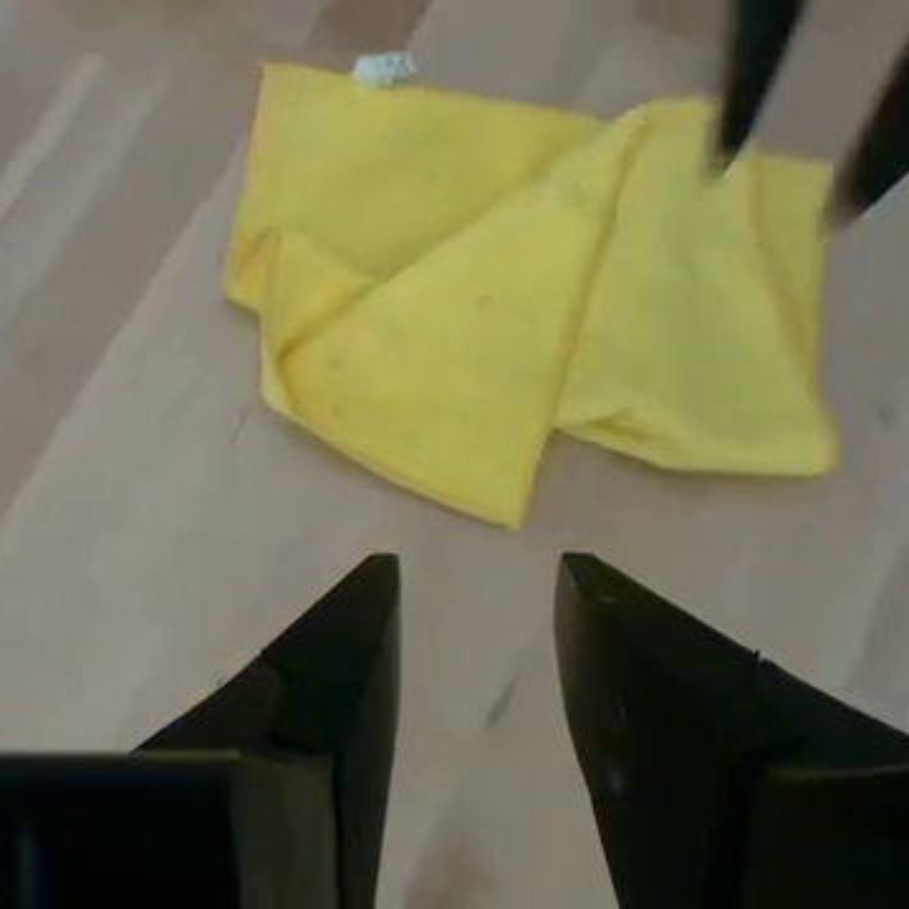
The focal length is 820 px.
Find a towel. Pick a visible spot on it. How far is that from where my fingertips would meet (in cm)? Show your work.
Where the fingertips would meet: at (471, 606), depth ≈ 11.0 cm
Towel: at (516, 301), depth ≈ 38.9 cm
Forward = object depth - fingertip depth = 38.9 - 11.0 = 27.9 cm
Right of the fingertips ≈ 4.7 cm
Down from the fingertips ≈ -9.6 cm
Straight-line distance = √(forward² + right² + down²) = √(27.9² + 4.7² + (-9.6)²) = 29.9 cm
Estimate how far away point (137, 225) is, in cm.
39.9
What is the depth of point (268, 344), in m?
0.379
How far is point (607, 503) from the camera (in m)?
0.382
